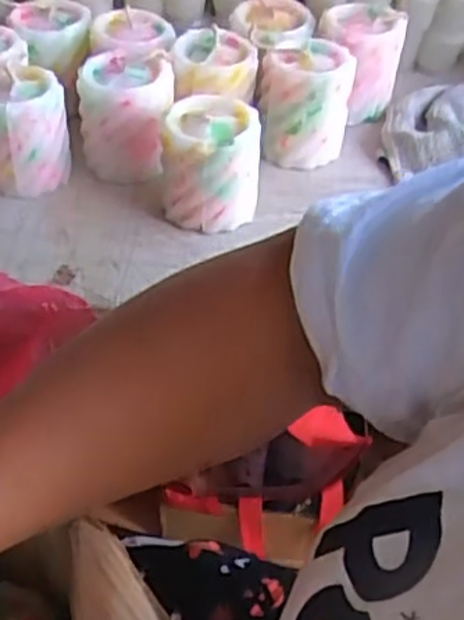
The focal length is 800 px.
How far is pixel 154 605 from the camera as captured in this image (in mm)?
438

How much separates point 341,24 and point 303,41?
0.041 meters

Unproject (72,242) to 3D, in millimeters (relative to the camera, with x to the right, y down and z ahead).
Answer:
(-114, -47, 567)

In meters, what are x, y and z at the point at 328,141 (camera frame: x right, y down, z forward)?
(0.072, -0.126, 0.632)

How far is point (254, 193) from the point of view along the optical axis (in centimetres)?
57.5

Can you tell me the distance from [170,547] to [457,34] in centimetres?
51.2

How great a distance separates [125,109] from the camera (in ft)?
1.917

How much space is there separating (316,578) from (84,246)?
0.347m

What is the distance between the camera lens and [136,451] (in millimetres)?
335

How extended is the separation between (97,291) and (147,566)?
232mm

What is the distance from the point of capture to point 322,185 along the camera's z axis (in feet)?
2.100

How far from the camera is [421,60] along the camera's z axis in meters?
0.772

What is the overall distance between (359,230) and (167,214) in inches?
11.16

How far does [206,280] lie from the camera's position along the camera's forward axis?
14.20 inches

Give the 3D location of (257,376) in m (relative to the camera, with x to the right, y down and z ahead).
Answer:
(0.011, 0.029, 0.347)

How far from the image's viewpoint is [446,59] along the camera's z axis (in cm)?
77.7

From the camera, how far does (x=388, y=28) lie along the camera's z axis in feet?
2.178
